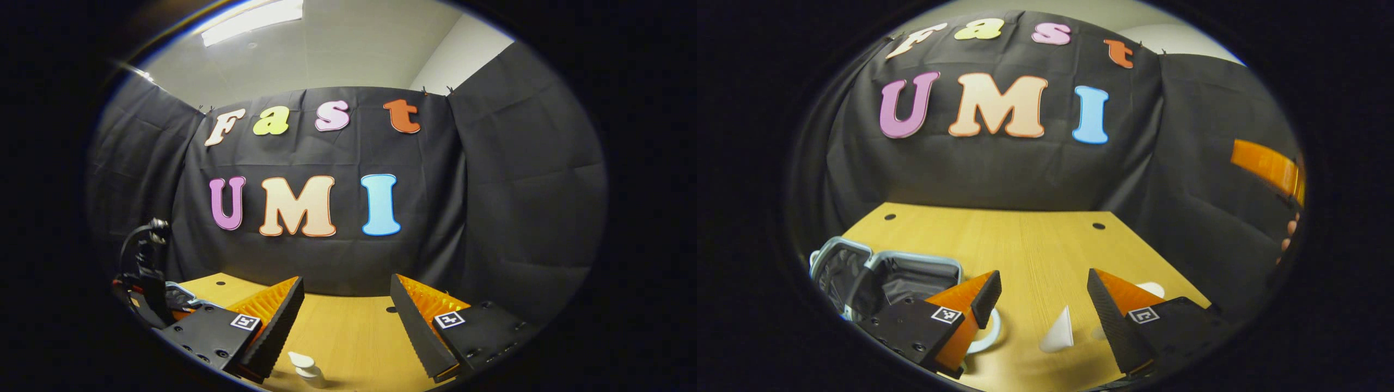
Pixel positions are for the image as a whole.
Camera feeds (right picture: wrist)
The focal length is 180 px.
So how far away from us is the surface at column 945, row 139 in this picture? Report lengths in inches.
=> About 21.6 inches.
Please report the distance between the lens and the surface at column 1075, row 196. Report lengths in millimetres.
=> About 776 millimetres.
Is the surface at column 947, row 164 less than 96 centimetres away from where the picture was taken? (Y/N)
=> Y.
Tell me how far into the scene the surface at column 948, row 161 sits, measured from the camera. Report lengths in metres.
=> About 0.592 metres.
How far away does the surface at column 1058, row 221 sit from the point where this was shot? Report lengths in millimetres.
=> About 666 millimetres.
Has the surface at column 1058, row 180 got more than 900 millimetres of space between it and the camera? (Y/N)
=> N.
